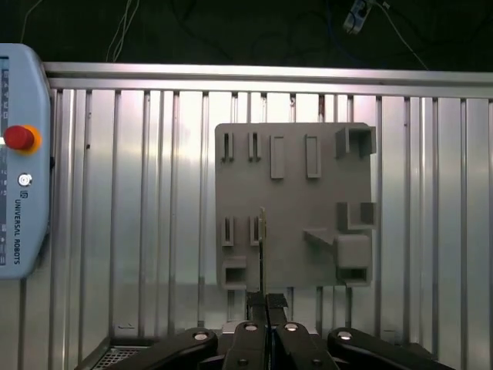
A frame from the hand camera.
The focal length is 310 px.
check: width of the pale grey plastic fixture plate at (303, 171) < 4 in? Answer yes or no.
No.
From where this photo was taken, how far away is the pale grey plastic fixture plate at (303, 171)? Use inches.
15.9
